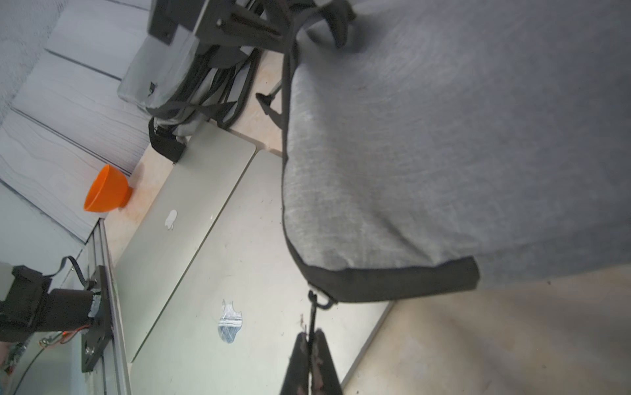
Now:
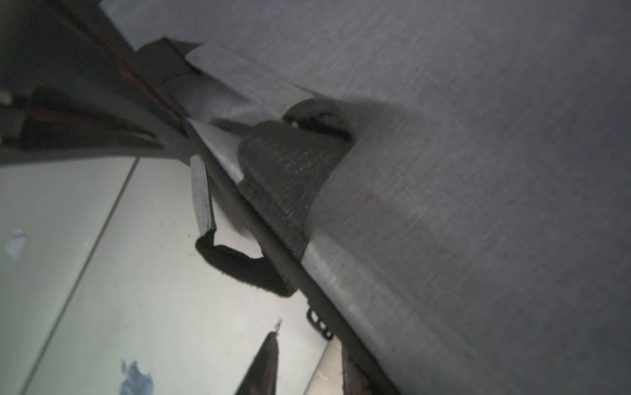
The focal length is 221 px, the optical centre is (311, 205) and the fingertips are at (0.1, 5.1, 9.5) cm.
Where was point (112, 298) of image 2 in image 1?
[223, 254]
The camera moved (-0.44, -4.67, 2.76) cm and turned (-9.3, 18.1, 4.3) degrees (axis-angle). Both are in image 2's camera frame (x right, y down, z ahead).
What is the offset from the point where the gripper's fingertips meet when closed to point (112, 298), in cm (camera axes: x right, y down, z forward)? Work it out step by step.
Same point in image 1: (223, 254)
Lens distortion: small
Without the rotation = (223, 254) rotated by (9.3, -18.1, -4.3) degrees = (135, 234)
Parallax in y = 234 − 298 = -64 px
Pixels from centre = 234 − 205 = 29 px
Depth = (focal length × move down − pixels from centre × move ahead) / parallax = (221 × (-4.67) − 29 × 2.76) / (-64) = (-1032.07 − 80.04) / (-64) = -1112.11 / (-64) = 17.4 cm
Right of the camera ≈ -15.8 cm
Down from the camera ≈ 6.8 cm
Offset = (right, down, depth) − fingertips = (-15.8, 6.8, 17.4) − (0.1, 5.1, 9.5) = (-15.9, 1.7, 7.9) cm
Would the fingertips close on that exact spot? no
